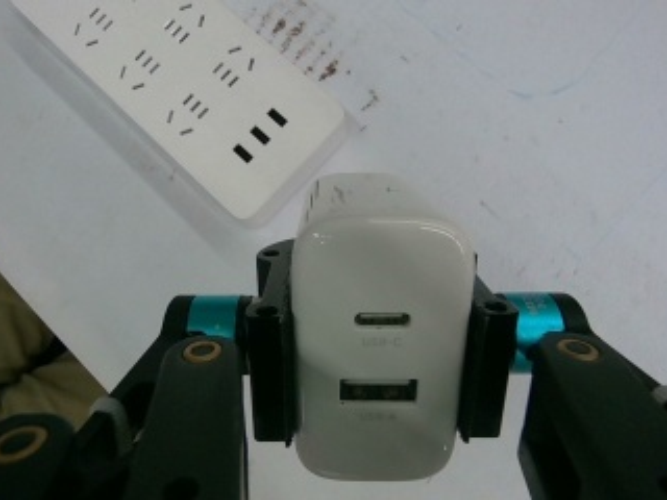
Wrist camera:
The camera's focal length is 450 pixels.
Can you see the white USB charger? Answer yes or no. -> yes
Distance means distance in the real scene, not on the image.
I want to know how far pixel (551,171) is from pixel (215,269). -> 20.8 centimetres
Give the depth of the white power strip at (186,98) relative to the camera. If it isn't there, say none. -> 25.7 centimetres
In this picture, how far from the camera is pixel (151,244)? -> 27.7 centimetres
